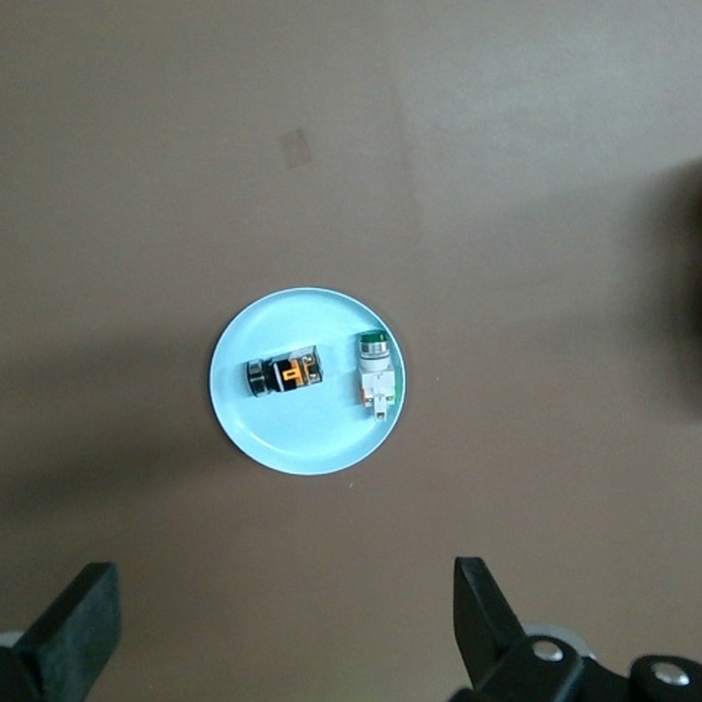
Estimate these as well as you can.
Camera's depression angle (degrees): 77
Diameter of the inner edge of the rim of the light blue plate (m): 0.17
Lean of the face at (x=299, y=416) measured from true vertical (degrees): 88
